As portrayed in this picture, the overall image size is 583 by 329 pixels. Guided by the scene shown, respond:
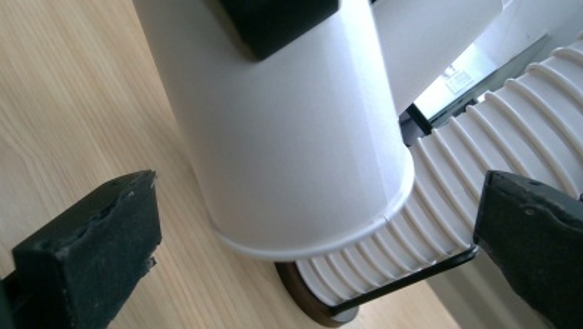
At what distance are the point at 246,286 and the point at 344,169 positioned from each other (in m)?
0.160

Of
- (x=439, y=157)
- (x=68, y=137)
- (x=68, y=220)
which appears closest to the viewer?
(x=68, y=220)

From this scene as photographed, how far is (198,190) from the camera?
9.74 inches

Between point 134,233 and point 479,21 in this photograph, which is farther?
point 479,21

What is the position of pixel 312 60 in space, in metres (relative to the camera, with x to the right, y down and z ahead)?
(0.005, -0.026, 0.081)

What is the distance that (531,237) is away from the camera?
6.7 centimetres

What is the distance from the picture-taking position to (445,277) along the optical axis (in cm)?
154.6

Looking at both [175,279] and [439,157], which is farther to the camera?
[439,157]

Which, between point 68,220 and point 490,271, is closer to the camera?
point 68,220

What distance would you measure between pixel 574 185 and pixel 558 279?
168 millimetres

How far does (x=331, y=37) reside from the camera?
3.18 inches

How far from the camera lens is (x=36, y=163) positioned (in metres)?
0.166

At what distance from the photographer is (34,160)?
0.548ft

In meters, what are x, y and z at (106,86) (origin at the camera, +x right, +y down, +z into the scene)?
(-0.141, -0.059, 0.242)

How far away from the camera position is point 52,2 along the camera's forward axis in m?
0.258

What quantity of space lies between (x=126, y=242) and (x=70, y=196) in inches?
5.03

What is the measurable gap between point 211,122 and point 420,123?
1.219 metres

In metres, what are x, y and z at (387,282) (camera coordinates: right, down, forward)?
(0.071, 0.087, 0.239)

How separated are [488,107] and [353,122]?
0.547 ft

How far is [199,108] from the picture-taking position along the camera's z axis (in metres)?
0.090

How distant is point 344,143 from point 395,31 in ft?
0.520

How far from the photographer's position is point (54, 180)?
0.168 metres

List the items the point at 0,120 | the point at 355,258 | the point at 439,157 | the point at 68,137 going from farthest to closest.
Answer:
the point at 355,258
the point at 439,157
the point at 68,137
the point at 0,120
